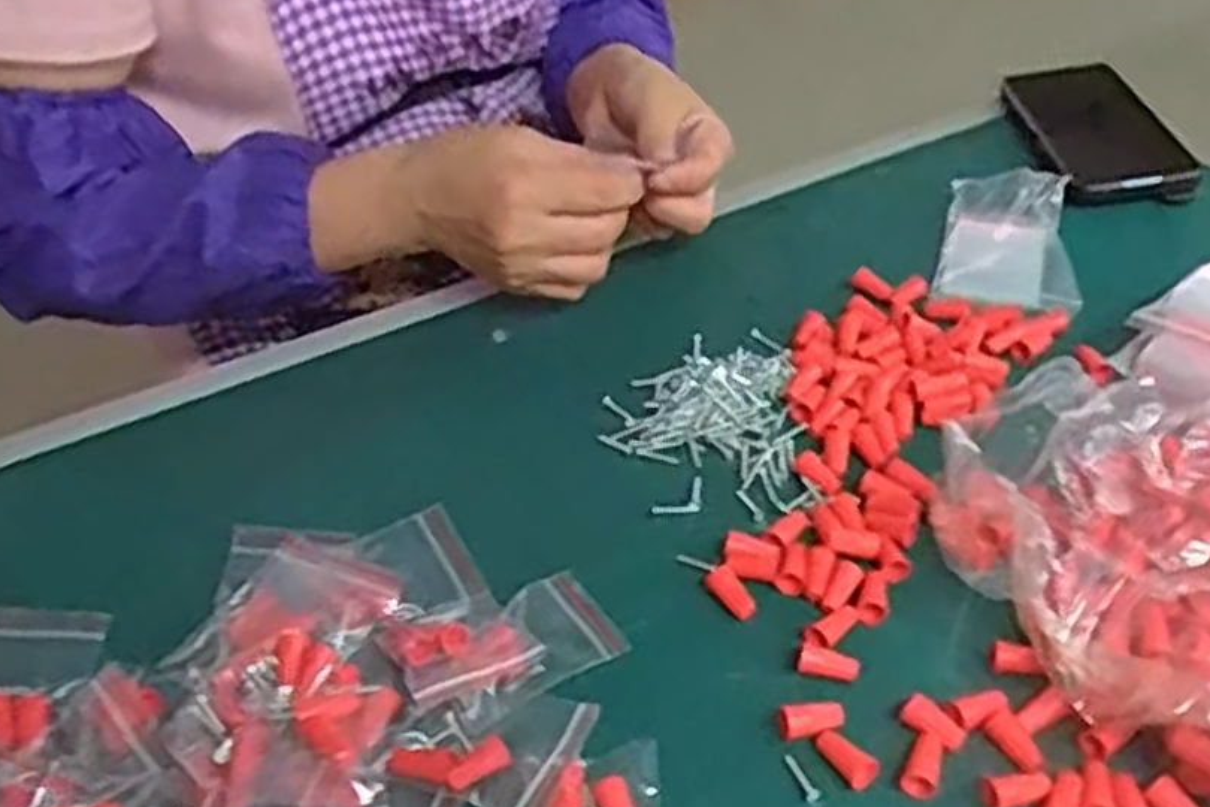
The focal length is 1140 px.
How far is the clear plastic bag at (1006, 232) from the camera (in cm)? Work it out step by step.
Edge pixels: (930, 292), (1081, 293)
Real span ≈ 8.4 cm
Span in pixels = sqrt((1081 - 930)^2 + (293 - 292)^2) = 151 px
Depth = focal length * real span / span in pixels = 1140 * 8.4 / 151 = 63.4 cm
